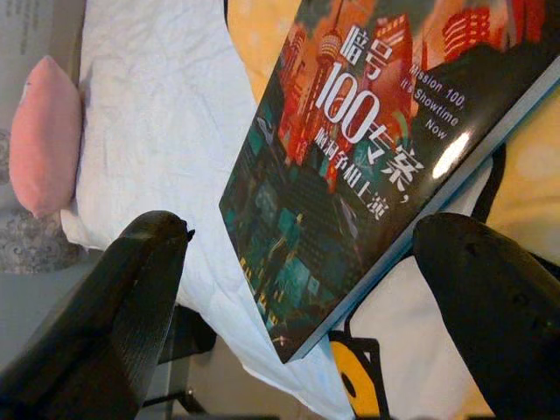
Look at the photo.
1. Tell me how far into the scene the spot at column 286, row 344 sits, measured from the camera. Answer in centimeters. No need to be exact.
19 cm
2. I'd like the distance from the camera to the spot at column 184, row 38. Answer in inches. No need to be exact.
16 in
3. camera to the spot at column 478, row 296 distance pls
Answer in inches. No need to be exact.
3 in
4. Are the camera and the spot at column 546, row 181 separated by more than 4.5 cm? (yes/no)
yes
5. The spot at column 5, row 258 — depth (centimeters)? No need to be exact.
106 cm
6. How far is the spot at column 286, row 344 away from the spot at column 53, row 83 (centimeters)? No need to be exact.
95 cm
